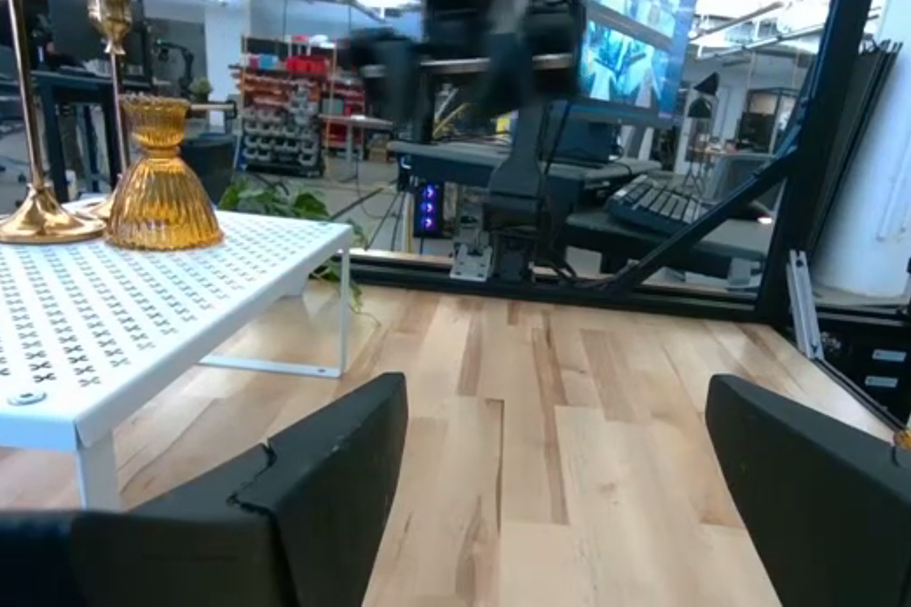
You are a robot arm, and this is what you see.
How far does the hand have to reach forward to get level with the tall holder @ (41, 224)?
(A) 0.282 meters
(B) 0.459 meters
(A)
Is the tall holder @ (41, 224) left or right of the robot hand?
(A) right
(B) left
(B)
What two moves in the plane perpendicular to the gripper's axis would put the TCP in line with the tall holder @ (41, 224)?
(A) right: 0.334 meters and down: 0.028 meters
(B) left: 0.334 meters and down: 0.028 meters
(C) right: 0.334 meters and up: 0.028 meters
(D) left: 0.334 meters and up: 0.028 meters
(B)
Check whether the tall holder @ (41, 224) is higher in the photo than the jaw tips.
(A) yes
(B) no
(A)
